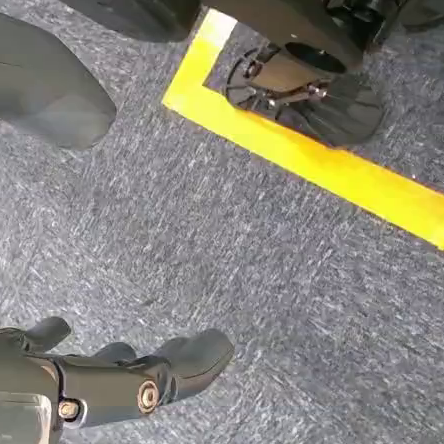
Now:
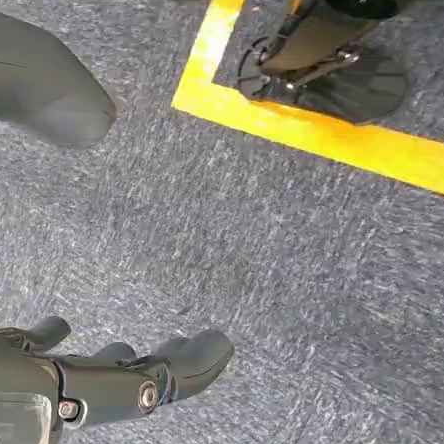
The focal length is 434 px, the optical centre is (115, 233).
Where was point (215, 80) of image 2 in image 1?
[206, 83]
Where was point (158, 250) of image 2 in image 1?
[131, 241]
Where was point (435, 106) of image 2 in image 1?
[404, 141]
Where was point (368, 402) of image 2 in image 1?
[301, 408]
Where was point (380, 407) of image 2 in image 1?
[311, 414]
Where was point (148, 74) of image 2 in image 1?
[144, 67]
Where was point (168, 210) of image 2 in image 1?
[146, 204]
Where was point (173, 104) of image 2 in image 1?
[163, 101]
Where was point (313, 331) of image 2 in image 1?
[263, 337]
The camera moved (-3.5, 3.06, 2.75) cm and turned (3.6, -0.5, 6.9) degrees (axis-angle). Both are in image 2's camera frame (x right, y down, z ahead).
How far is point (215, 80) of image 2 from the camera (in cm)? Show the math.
Match in image 1: (206, 83)
Lens distortion: small
With the camera's turn undone = (206, 83) rotated by (-3.6, 0.5, -6.9) degrees = (191, 103)
Disparity in x = 191 - 215 = -24 px
Pixels from centre = 191 - 115 = 76 px
Depth = (focal length * move right - pixels from centre * move ahead) / disparity = (434 * (-3.5) - 76 * 2.75) / (-24) = (-1519 - 209) / (-24) = -1728 / (-24) = 72.0 cm
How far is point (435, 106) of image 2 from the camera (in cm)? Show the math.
Match in image 1: (404, 141)
Lens distortion: too large to triangulate
Depth ≈ 55.7 cm
